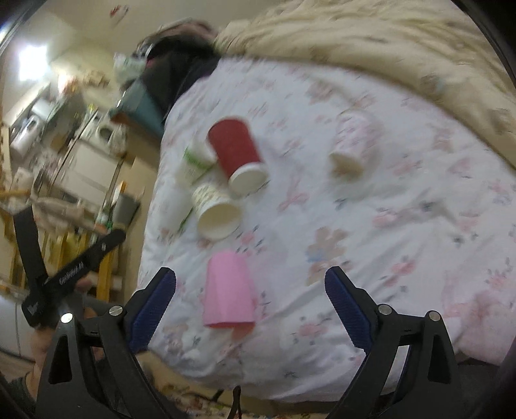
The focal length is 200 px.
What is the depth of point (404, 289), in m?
0.159
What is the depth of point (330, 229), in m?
0.240
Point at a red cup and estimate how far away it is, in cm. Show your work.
Location: (230, 139)
Edge pixels: (219, 164), (255, 147)
Size in pixels = √((255 − 219)² + (164 − 147)²) = 40 px
Physical size ≈ 6.6 cm
Depth = focal length × physical size ÷ size in pixels = 200 × 6.6 ÷ 40 = 33.0 cm
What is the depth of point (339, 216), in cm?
24.2
